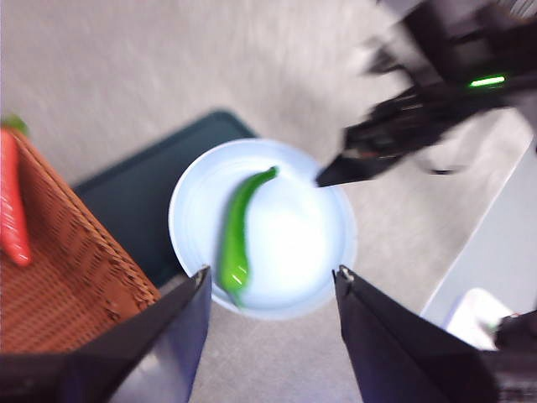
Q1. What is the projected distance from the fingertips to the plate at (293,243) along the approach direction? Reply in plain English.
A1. For the fingertips to be even with the plate at (293,243), the arm must advance 308mm.

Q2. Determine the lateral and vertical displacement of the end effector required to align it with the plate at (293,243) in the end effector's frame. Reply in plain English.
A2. In the end effector's frame, pointing the fingers straight at the plate at (293,243) calls for a shift of 23mm right and 141mm down.

